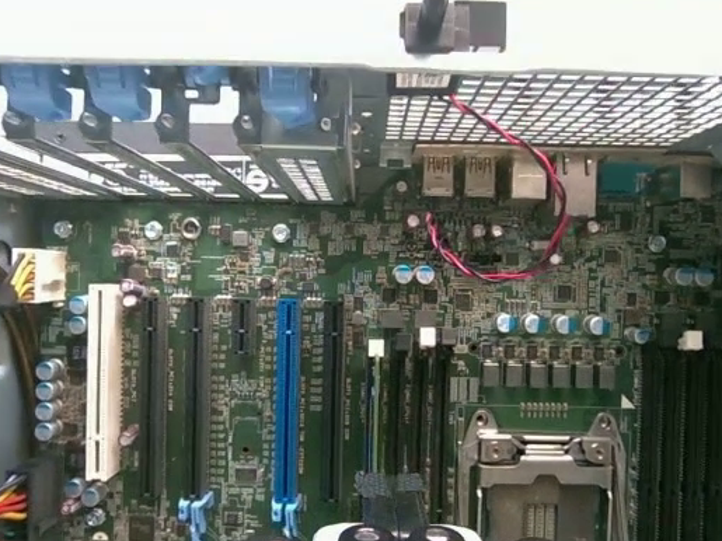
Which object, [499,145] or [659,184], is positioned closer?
[499,145]

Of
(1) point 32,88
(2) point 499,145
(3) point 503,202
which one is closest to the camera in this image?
(1) point 32,88

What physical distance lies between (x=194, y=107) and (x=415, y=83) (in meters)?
0.061

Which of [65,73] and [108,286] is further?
[108,286]

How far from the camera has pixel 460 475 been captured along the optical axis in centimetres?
24.6

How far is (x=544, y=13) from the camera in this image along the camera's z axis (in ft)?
0.334

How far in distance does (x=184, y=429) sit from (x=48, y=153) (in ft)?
0.451

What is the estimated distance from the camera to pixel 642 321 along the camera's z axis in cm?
25.2

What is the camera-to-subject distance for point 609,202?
0.830ft

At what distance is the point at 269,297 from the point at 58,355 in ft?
0.336

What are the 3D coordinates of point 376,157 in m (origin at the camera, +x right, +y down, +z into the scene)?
(0.007, -0.048, 0.239)

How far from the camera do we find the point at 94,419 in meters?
0.239

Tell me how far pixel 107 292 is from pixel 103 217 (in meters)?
0.037

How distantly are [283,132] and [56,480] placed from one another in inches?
7.90

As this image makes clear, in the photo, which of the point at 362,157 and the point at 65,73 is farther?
the point at 362,157

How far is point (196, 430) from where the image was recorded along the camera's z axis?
0.243 metres

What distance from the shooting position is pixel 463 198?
0.252 m

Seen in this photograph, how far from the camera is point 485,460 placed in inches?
9.66

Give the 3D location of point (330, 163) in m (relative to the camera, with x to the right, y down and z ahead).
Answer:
(-0.009, -0.031, 0.161)

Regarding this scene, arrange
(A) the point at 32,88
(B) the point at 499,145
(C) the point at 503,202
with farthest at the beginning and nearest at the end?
(C) the point at 503,202 → (B) the point at 499,145 → (A) the point at 32,88

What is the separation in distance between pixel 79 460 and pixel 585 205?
24.9cm

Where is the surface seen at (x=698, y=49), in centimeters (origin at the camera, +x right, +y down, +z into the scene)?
(6.3, -4.1, 10.2)

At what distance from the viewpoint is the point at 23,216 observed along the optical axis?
0.820 feet
